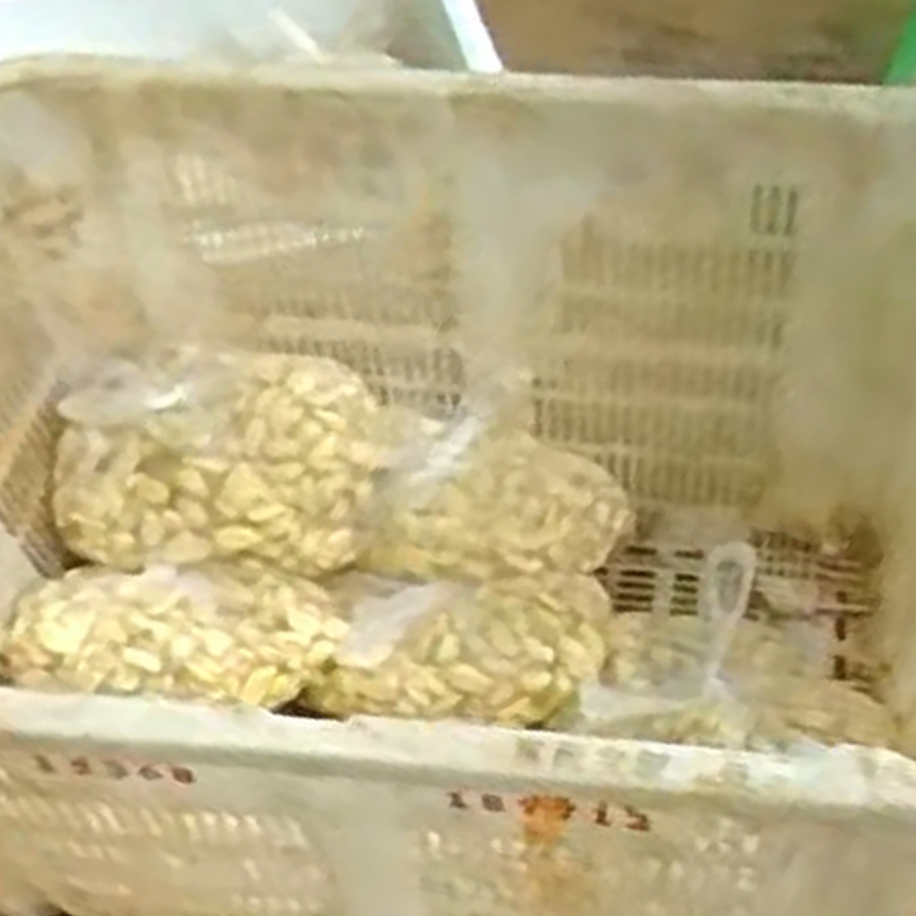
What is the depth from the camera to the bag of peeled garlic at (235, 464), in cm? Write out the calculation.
Opposite edges: (59, 410), (422, 422)
Real span parallel to the image plane ≈ 26.2 cm
Span in the image = √((422 - 59)² + (422 - 410)²) = 363 px
Focal length ≈ 1480 px
Depth = focal length × real span / span in the image = 1480 × 26.2 / 363 = 106.8 cm
